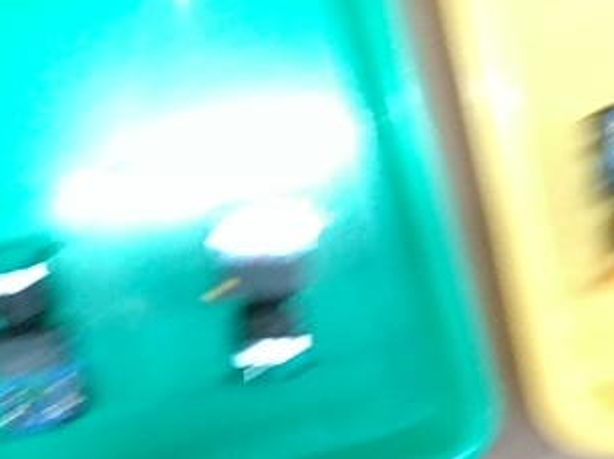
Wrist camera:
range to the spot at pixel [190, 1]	34 cm
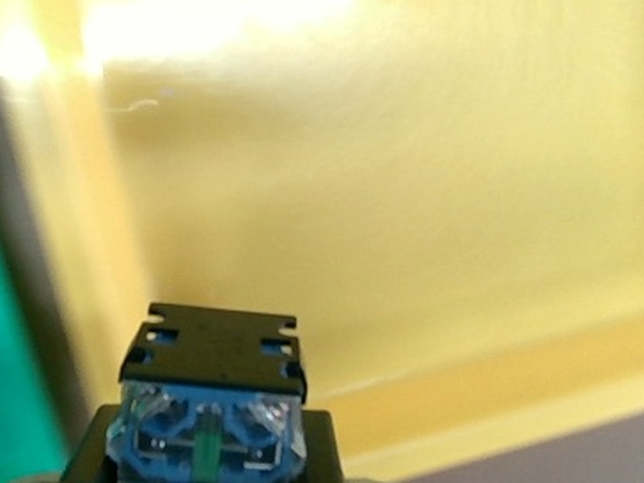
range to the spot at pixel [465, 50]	25 cm
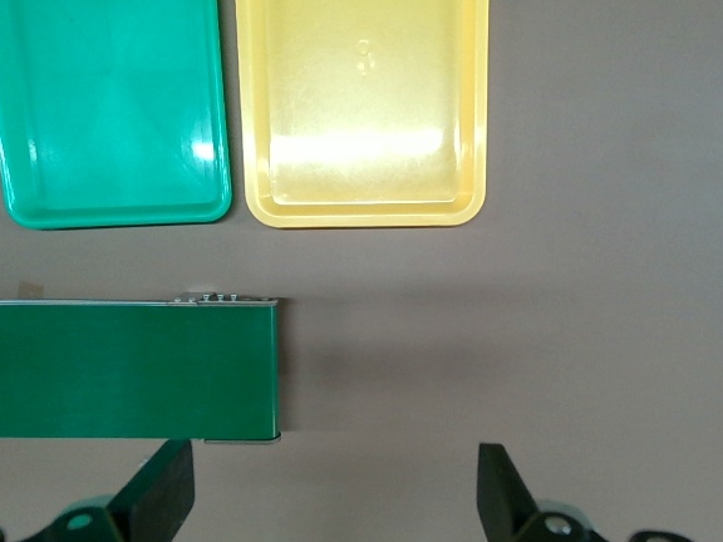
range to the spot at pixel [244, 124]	53 cm
